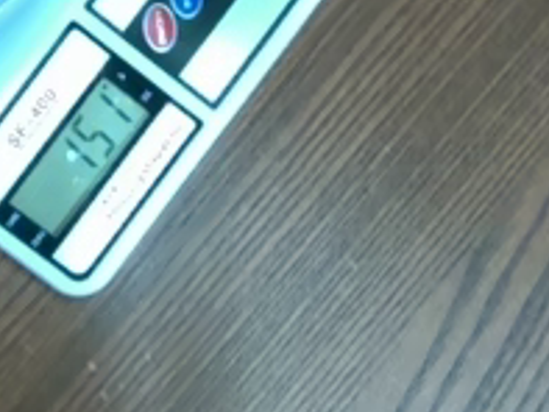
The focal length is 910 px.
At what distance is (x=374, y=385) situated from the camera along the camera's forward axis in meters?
0.335

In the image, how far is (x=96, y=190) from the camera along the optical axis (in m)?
0.295

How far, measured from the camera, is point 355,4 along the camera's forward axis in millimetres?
336

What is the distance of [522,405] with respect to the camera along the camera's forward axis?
0.348 meters

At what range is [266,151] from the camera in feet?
1.073

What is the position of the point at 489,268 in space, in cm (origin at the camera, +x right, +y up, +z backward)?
(7.2, -2.2, -34.6)

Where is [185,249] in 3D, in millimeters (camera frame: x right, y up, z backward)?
(-32, -15, -319)

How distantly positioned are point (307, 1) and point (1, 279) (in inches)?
5.56

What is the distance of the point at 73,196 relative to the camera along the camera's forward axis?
29.3 centimetres

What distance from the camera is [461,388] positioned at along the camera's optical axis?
1.124ft

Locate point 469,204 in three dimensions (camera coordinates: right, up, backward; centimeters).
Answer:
(6.5, 0.1, -34.5)

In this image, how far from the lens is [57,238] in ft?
0.956

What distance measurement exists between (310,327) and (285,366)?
16 millimetres

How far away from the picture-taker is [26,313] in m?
0.304
